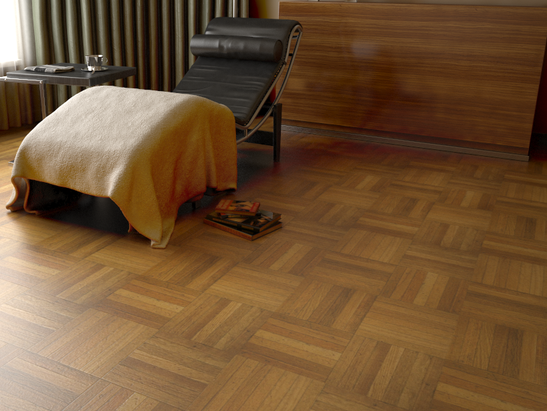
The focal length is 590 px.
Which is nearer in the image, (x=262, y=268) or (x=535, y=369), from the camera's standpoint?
(x=535, y=369)

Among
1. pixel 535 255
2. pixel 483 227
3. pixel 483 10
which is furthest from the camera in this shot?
pixel 483 10

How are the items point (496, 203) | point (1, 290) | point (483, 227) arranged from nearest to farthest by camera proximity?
point (1, 290)
point (483, 227)
point (496, 203)

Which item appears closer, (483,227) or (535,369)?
(535,369)

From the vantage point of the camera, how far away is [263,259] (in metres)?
2.24

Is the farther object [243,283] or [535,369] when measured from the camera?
[243,283]

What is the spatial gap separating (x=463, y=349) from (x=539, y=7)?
260 centimetres

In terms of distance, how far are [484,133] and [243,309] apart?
2398 millimetres

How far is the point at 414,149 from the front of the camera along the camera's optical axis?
383 centimetres

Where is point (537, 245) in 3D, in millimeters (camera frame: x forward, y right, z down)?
(2451, 1067, 158)

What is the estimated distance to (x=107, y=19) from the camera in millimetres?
4046

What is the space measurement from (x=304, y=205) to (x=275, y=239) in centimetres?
43

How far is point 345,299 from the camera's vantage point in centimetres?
198

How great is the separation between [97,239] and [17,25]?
7.32ft

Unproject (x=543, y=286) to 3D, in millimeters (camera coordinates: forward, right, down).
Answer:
(2119, 938, 278)

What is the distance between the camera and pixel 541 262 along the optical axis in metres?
2.30

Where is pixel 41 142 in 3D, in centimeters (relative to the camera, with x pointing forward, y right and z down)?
(241, -97, -26)

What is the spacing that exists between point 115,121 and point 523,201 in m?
1.98

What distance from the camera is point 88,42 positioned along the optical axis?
3.96 meters

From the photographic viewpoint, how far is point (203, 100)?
8.65ft

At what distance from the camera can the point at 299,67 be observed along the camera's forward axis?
13.3 feet

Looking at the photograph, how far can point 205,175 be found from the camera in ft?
8.68

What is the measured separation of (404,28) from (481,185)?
116cm
